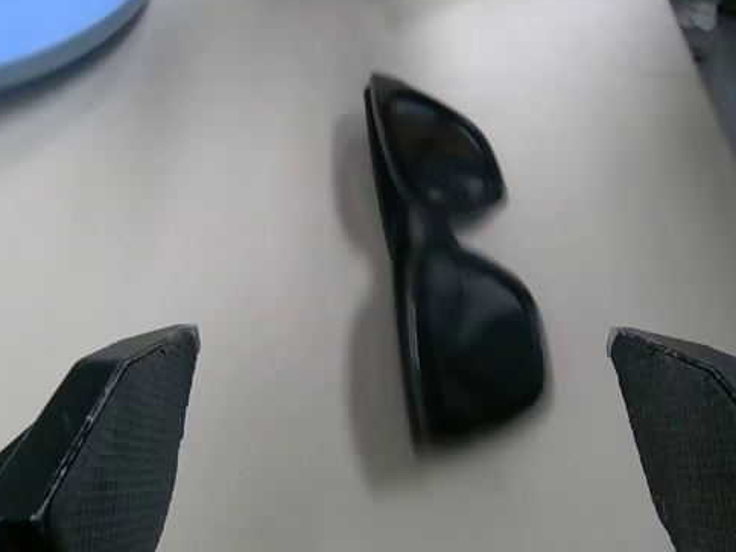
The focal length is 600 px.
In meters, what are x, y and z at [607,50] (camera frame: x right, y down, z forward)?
(0.105, -0.098, 0.267)

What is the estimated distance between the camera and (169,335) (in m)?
0.091

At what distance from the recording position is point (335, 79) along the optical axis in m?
0.241

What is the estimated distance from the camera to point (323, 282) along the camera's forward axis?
0.197 m

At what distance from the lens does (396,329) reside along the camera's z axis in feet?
0.628

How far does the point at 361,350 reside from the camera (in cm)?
18.6

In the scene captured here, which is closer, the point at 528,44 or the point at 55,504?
the point at 55,504

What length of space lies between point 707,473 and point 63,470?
75 millimetres

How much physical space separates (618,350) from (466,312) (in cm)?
7.0

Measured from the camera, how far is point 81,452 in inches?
2.41

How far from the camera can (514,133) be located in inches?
9.31

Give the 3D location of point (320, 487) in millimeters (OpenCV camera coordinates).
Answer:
(-13, 58, 162)

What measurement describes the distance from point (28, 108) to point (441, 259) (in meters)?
0.163

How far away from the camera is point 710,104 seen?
25.6 centimetres

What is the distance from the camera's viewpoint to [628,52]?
26.8cm

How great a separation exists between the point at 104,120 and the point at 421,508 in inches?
6.86

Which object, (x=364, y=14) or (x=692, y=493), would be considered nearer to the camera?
(x=692, y=493)

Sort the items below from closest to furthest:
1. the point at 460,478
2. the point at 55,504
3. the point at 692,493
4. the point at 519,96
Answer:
1. the point at 55,504
2. the point at 692,493
3. the point at 460,478
4. the point at 519,96

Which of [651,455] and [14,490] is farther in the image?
[651,455]

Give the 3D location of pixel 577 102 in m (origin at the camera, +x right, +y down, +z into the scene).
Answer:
(0.085, -0.070, 0.248)

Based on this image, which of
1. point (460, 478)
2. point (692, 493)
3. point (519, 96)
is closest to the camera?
point (692, 493)

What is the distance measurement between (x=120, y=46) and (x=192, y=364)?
0.185 meters

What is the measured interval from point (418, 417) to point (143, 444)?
0.309ft
